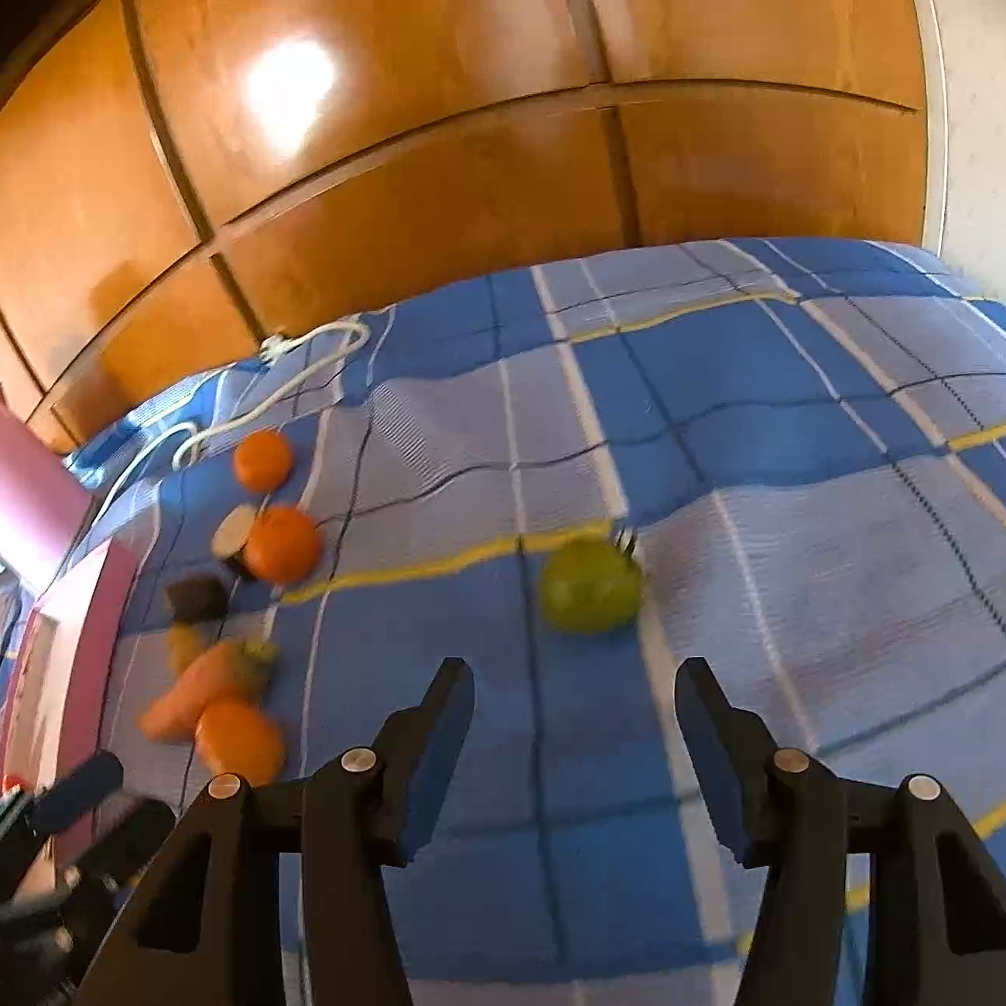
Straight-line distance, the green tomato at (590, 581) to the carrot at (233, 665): fifteen centimetres.
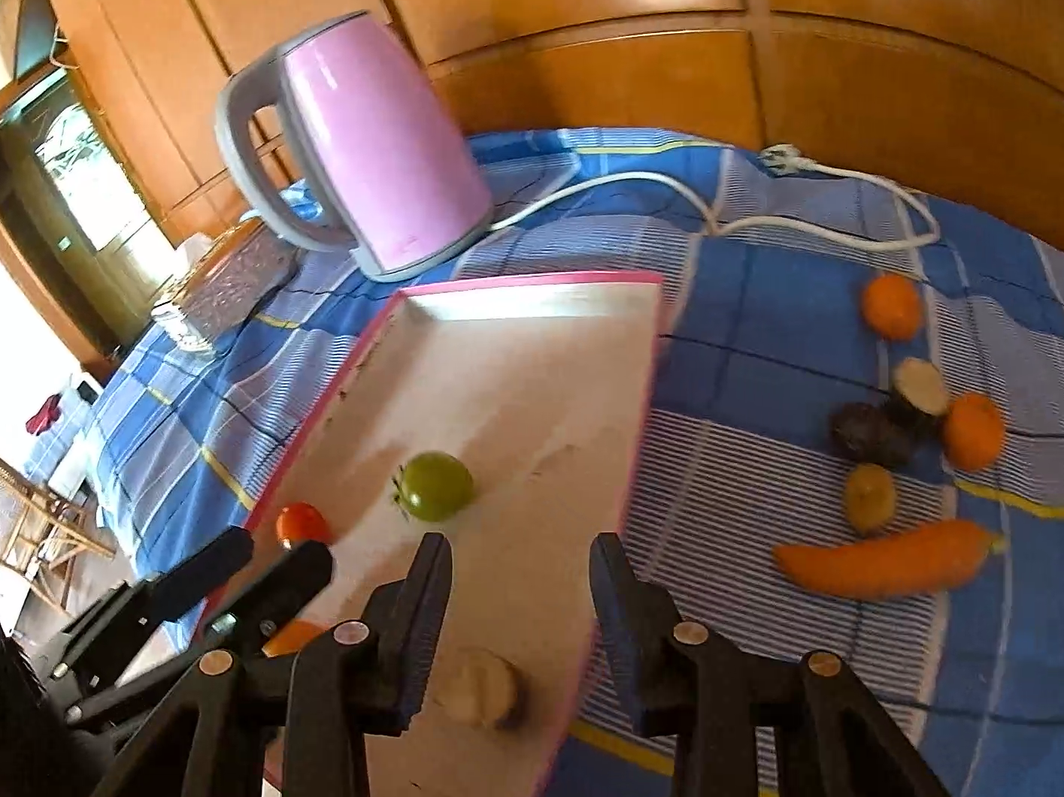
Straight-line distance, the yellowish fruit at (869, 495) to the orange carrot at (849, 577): three centimetres.
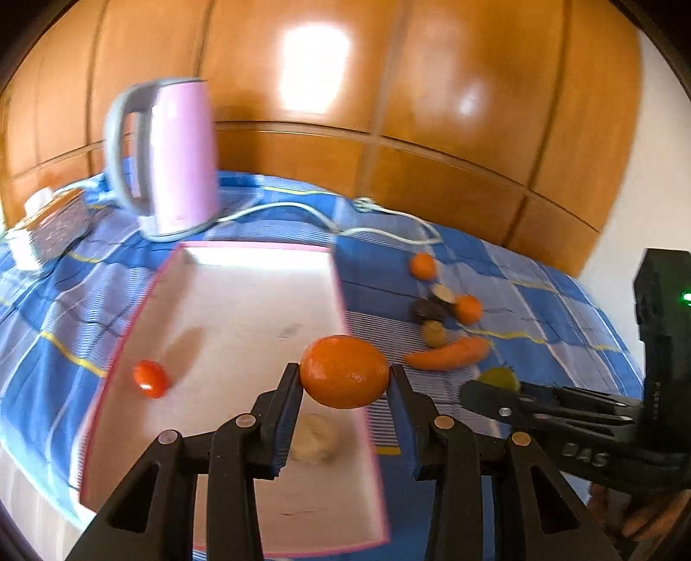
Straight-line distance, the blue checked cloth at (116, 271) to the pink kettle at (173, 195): thirteen centimetres.
